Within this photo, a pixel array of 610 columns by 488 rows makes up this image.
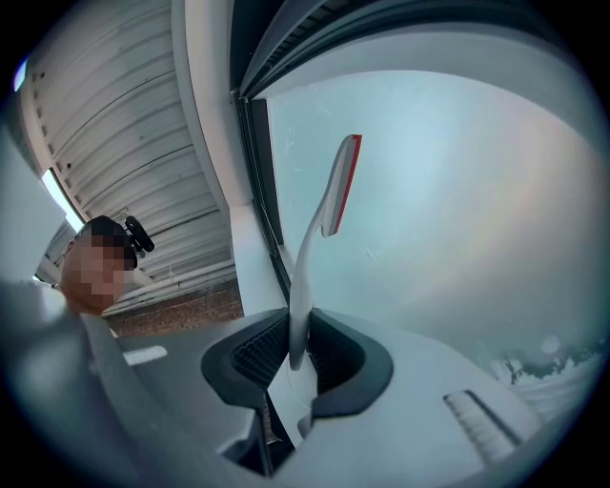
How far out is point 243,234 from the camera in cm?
105.3

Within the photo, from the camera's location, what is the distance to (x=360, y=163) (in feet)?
0.48

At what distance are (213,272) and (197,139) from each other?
145.5 cm

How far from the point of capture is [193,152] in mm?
948

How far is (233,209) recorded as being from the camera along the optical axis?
125.7 centimetres

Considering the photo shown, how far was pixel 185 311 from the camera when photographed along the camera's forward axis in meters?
1.48

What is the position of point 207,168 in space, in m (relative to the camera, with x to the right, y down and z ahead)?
(-0.790, -0.582, 0.983)

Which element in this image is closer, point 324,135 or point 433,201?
point 433,201

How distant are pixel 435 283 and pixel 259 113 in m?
0.60

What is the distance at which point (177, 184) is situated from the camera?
1.06m

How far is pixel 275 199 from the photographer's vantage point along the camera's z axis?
655 mm

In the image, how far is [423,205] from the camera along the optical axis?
96mm

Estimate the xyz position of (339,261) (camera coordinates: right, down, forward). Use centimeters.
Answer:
(7.1, 4.5, 27.5)

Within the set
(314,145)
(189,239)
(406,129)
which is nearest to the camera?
(406,129)

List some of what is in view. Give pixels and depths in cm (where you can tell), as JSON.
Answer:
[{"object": "squeegee", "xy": [332, 195], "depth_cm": 10.7}, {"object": "glass", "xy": [457, 210]}]

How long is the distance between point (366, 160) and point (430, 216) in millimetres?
87

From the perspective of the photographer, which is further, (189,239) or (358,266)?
(189,239)

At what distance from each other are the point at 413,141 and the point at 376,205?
74 mm
